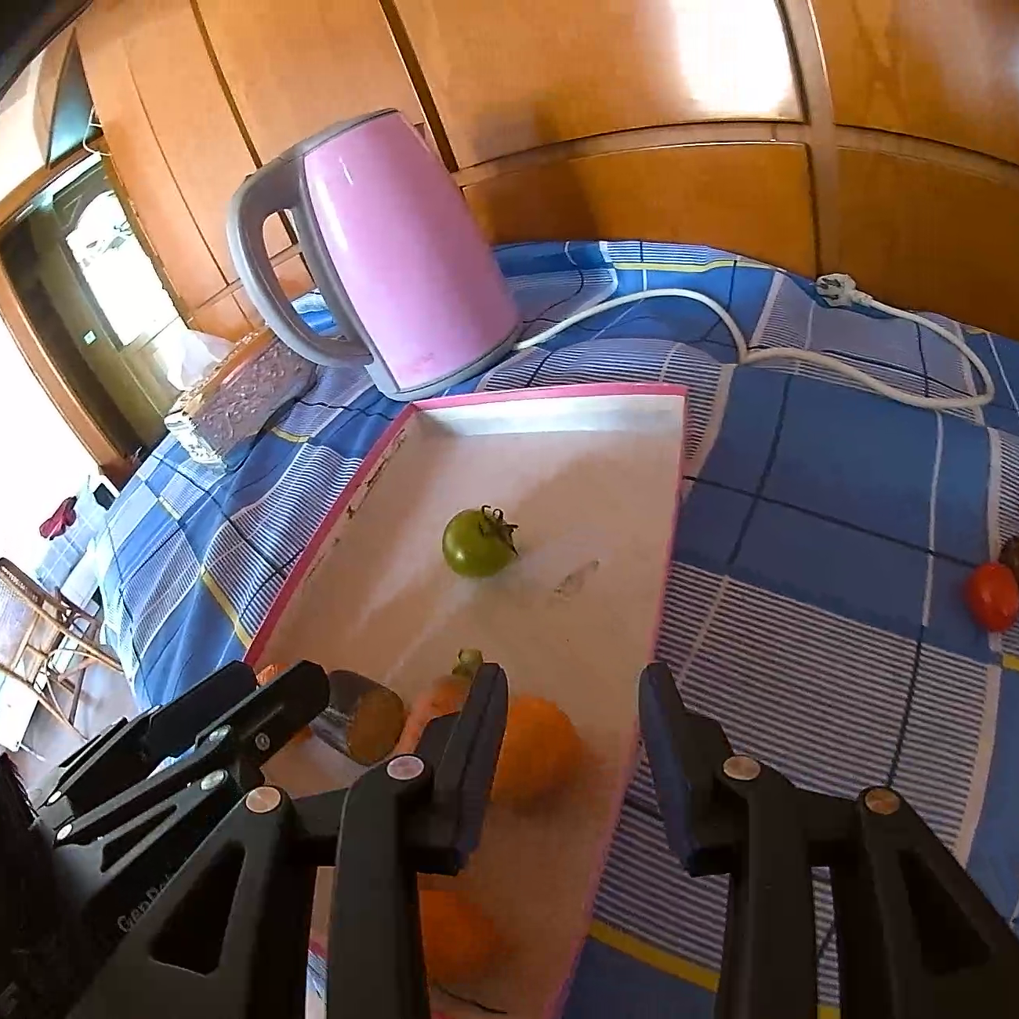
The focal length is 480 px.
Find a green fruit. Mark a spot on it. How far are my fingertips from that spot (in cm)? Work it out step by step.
Where the fingertips would meet: at (576, 680), depth ~ 12.9 cm
Green fruit: at (480, 546), depth ~ 21.5 cm
Ahead = object depth - fingertip depth = 21.5 - 12.9 = 8.6 cm
Right of the fingertips ~ -4.3 cm
Down from the fingertips ~ -3.7 cm
Distance = sqrt(ahead**2 + right**2 + down**2) = sqrt(8.6**2 + (-4.3)**2 + (-3.7)**2) = 10.3 cm
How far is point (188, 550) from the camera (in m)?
0.361
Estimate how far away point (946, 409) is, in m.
0.214
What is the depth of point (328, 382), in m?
0.480
